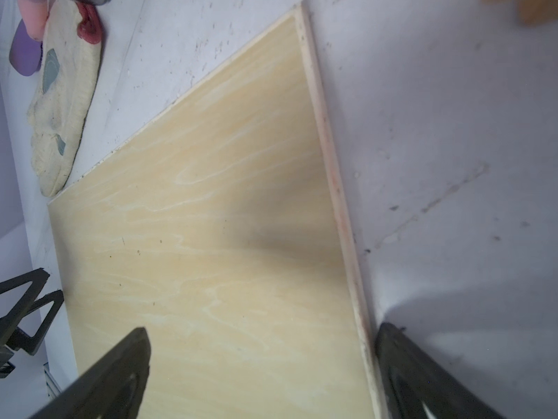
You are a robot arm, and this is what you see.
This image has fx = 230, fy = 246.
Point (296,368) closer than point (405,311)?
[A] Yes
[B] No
B
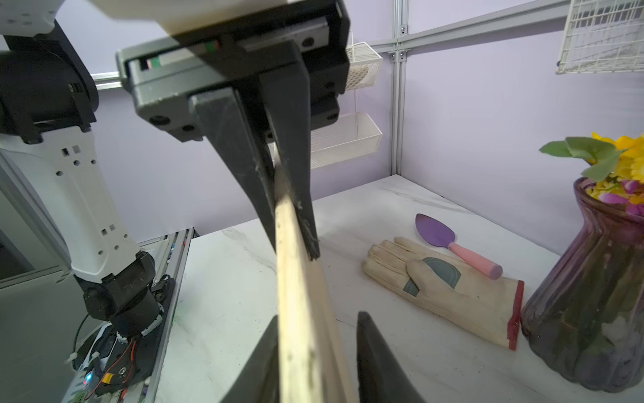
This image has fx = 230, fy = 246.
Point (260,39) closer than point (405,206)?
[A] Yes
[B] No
A
